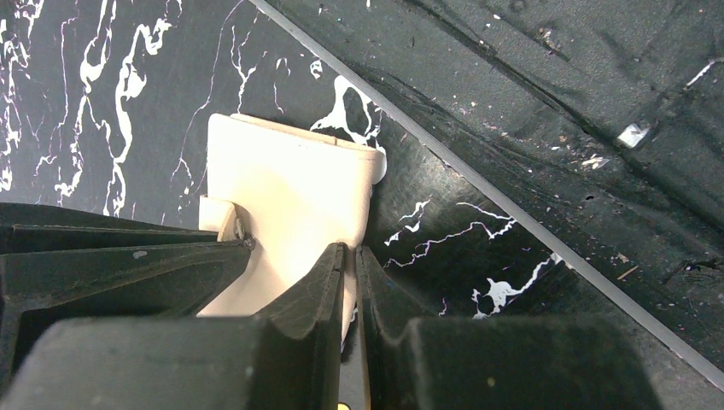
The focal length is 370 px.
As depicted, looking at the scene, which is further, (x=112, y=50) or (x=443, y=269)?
(x=112, y=50)

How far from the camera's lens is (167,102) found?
0.647 ft

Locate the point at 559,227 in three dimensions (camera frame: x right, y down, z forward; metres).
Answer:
(0.072, 0.007, 0.129)

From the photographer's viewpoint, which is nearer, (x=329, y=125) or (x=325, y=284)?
(x=325, y=284)

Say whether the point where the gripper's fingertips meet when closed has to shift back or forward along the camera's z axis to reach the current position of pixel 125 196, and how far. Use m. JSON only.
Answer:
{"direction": "forward", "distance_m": 0.086}

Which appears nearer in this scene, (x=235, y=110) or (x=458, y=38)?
(x=458, y=38)

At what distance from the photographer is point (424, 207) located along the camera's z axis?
136 mm

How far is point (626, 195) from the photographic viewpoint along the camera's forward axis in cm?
11.3

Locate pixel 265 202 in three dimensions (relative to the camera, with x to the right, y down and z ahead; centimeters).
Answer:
(-3.8, -0.3, 15.5)

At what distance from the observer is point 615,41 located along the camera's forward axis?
0.334 ft

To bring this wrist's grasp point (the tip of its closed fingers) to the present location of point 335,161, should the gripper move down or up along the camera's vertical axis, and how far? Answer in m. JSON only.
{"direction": "up", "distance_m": 0.035}

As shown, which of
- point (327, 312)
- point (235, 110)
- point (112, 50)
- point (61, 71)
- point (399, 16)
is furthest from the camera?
point (61, 71)

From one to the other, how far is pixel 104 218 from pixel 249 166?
0.056 metres

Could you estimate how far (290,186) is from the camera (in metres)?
0.148

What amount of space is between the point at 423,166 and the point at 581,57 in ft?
0.188

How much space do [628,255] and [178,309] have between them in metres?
0.157

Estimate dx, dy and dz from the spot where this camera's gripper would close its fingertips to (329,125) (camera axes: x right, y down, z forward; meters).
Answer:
(-0.008, -0.051, 0.001)

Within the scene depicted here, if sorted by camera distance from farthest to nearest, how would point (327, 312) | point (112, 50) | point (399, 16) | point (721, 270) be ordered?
point (112, 50) > point (399, 16) > point (721, 270) > point (327, 312)

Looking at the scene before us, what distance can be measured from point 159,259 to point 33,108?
25.6 centimetres

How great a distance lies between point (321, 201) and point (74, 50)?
0.214m

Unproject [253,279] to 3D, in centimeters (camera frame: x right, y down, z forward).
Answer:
(-4.6, 3.2, 16.7)

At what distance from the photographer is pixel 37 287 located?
3.58 inches

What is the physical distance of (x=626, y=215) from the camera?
0.115 meters

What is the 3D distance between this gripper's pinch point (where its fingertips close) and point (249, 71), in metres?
0.092

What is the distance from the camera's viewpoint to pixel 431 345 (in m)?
0.032

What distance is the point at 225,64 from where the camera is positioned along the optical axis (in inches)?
6.75

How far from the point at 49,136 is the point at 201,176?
6.71 inches
